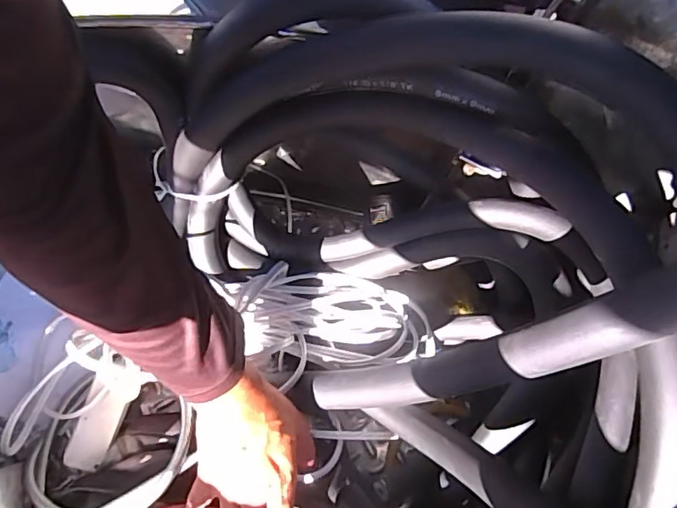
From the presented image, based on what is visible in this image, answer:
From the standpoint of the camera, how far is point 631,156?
1.693 ft

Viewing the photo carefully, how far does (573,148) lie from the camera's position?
0.424m

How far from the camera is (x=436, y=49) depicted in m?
0.436

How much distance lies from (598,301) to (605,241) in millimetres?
63

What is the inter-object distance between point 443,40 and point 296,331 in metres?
0.318

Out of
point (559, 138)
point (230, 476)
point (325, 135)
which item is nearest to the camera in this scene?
point (559, 138)

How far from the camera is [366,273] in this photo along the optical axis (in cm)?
57.9

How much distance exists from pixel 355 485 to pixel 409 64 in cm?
39.7

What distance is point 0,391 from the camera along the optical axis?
0.565 m

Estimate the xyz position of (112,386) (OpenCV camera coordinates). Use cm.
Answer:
(-23.6, 13.9, 57.2)

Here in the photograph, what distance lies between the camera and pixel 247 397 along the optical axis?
47.2cm

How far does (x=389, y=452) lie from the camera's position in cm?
64.5

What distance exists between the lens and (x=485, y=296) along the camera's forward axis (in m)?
0.682

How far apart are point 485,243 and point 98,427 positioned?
0.444 meters

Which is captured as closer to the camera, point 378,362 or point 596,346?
point 596,346

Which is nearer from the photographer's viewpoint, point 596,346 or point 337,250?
point 596,346

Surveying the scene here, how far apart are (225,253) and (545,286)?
34.2 centimetres

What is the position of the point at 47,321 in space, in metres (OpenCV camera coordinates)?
(-0.307, 0.071, 0.577)

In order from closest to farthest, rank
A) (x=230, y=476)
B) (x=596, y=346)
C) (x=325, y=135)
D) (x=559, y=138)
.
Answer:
(x=596, y=346) → (x=559, y=138) → (x=230, y=476) → (x=325, y=135)

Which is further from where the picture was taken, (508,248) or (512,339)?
(508,248)

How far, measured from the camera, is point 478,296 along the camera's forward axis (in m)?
0.679

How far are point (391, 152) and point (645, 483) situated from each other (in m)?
0.356

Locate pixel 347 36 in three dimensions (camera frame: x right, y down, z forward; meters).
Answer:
(0.008, -0.181, 0.456)
